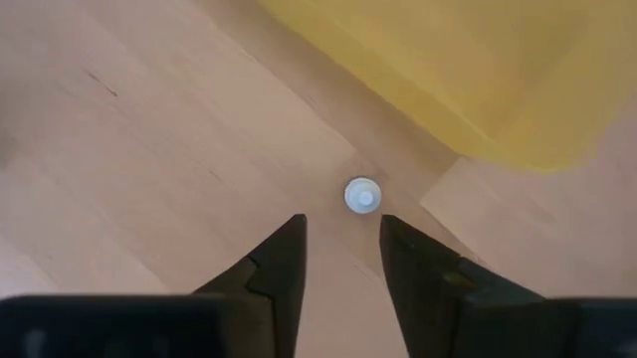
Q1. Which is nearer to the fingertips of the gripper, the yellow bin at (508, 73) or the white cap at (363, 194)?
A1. the white cap

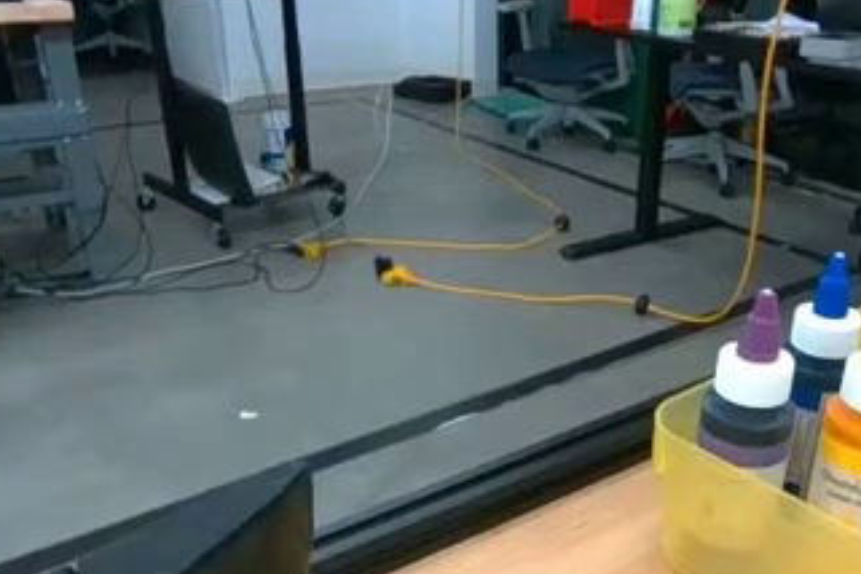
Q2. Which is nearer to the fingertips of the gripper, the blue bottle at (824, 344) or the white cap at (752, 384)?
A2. the white cap

